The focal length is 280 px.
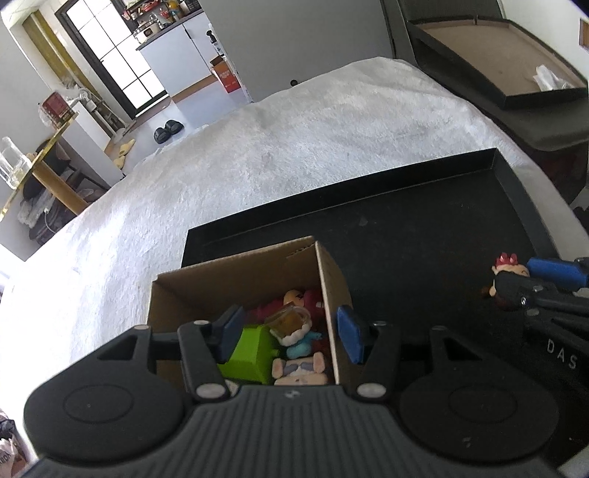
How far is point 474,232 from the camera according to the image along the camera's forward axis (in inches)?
9.06

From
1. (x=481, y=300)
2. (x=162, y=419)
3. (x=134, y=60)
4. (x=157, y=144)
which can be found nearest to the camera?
(x=162, y=419)

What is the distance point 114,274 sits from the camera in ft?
1.334

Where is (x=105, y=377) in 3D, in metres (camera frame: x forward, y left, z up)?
(0.055, 0.050, -0.036)

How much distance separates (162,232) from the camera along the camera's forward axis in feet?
1.378

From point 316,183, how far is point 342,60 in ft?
4.258

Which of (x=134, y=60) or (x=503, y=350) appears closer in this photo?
(x=503, y=350)

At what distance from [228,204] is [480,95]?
489 mm

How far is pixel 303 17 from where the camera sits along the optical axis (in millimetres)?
998

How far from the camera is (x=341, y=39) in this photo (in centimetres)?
111.9

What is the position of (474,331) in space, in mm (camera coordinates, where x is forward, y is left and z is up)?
(188, -157, -73)

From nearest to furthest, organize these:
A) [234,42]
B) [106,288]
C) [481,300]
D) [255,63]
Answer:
[481,300] → [106,288] → [234,42] → [255,63]

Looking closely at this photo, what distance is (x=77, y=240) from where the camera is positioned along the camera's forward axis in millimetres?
568

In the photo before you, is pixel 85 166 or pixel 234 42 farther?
pixel 85 166

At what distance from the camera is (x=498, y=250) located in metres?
0.211

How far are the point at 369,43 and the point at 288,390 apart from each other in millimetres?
1636

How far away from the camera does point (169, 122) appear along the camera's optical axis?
1681 mm

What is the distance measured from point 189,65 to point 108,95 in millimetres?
1082

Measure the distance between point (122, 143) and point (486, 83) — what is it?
275.5cm

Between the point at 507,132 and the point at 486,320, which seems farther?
the point at 507,132

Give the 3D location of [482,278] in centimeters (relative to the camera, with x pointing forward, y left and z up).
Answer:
(20.7, -17.7, -3.0)

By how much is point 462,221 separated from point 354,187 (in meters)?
0.123

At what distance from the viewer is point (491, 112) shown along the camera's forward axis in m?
0.331
